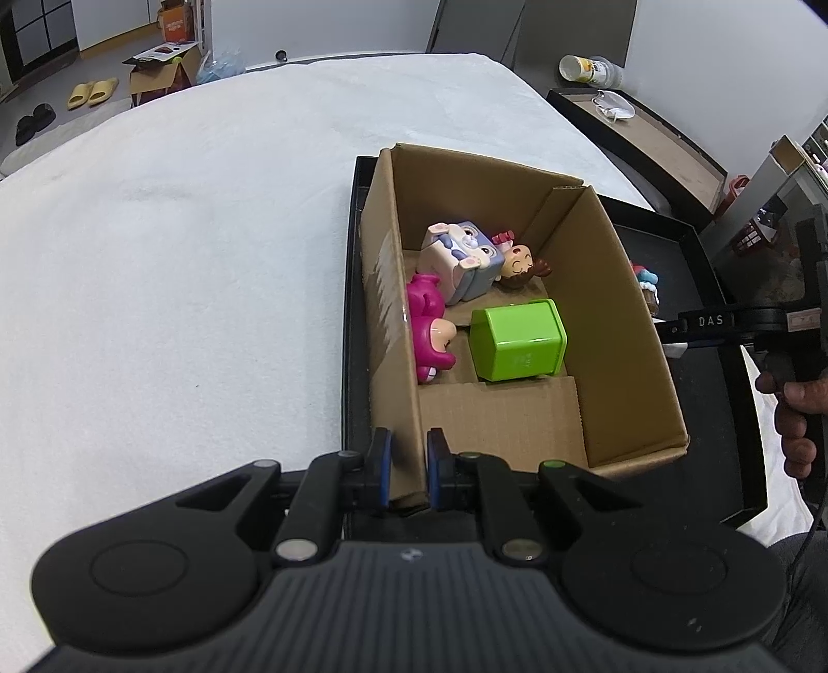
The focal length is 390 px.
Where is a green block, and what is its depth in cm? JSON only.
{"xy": [521, 342], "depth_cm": 22.6}
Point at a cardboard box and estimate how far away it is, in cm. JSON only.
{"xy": [620, 330], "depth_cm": 21.8}
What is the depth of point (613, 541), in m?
0.05
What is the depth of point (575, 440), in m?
0.24
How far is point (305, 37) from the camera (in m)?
1.07
